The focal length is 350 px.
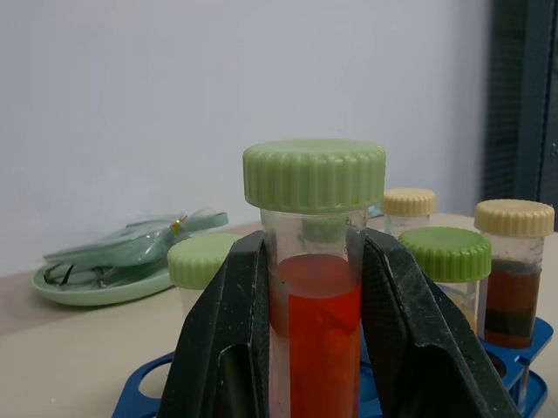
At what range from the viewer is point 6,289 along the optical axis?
15.87 inches

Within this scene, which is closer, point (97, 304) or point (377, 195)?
point (377, 195)

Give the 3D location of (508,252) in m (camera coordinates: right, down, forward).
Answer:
(0.113, 0.021, 0.166)

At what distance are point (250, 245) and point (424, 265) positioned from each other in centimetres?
7.2

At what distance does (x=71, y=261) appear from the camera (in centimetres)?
37.2

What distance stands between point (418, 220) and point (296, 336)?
15.5 centimetres

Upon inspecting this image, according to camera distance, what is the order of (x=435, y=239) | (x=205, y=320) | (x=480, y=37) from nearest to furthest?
(x=205, y=320), (x=435, y=239), (x=480, y=37)

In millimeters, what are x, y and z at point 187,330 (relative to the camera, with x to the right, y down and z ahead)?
(-17, 22, 62)

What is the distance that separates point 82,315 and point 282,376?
31.9cm

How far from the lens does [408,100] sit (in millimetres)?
827

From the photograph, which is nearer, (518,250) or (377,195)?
(377,195)

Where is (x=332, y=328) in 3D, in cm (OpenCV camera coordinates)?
(1.3, 2.8, 8.2)

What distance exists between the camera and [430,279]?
2.68 inches

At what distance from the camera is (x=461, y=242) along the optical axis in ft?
0.422

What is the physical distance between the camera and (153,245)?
15.85 inches

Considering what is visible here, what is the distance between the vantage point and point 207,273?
0.127 metres

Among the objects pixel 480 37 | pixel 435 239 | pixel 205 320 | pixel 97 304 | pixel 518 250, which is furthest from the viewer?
pixel 480 37

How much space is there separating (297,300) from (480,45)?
115.3 cm

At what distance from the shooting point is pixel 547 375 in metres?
0.214

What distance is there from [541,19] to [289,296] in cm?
112.5

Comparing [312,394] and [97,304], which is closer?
[312,394]

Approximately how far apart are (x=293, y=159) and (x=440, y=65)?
0.975m

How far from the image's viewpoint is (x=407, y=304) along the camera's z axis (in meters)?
0.062
